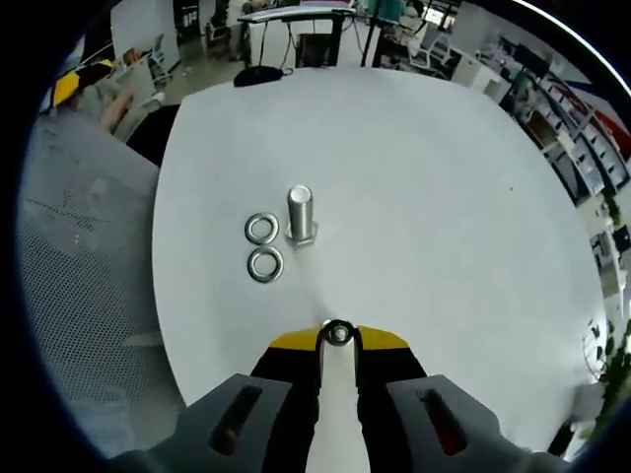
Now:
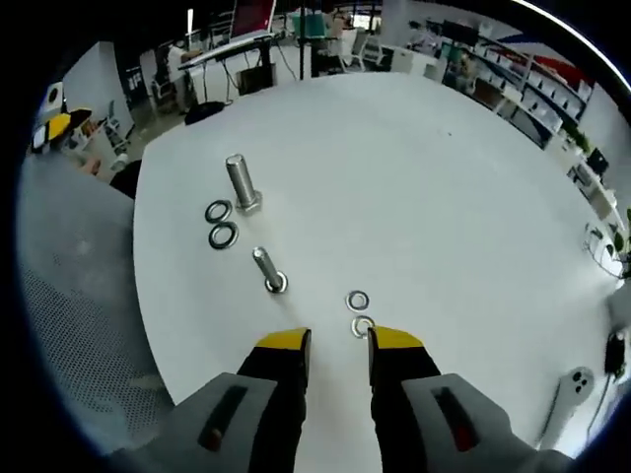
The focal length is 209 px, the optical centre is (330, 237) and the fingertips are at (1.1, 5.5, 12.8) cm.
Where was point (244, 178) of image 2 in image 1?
[305, 217]
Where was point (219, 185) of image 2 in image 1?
[265, 189]
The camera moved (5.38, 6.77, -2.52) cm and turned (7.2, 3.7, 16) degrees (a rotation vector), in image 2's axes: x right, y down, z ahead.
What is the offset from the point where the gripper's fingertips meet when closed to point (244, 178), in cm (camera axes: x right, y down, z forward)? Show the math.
Match in image 1: (305, 217)
Lens distortion: small
With the camera's turn undone = (305, 217) rotated by (-7.2, -3.7, -16) degrees = (290, 253)
Shift in y = 253 - 178 = 75 px
Pixels from centre = 253 - 237 = 16 px
Depth = (focal length * move down - pixels from centre * move ahead) / shift = (209 * 6.77 - 16 * (-2.52)) / 75 = (1414.93 - (-40.32)) / 75 = 1455.25 / 75 = 19.4 cm
Right of the camera ~ -8.7 cm
Down from the camera ~ -5.9 cm
From the fingertips = (right, down, depth) - fingertips = (-8.7, -5.9, 19.4) - (1.1, 5.5, 12.8) = (-9.8, -11.4, 6.6) cm
Is that point where the fingertips would close? no
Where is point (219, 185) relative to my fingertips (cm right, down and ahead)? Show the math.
Match in image 1: (265, 189)
Lens distortion: too large to triangulate
Depth ~ 24.5 cm
Right of the camera ~ -14.8 cm
Down from the camera ~ -6.9 cm
From the fingertips = (right, down, depth) - fingertips = (-14.8, -6.9, 24.5) - (1.1, 5.5, 12.8) = (-15.9, -12.4, 11.7) cm
Is that point where the fingertips would close? no
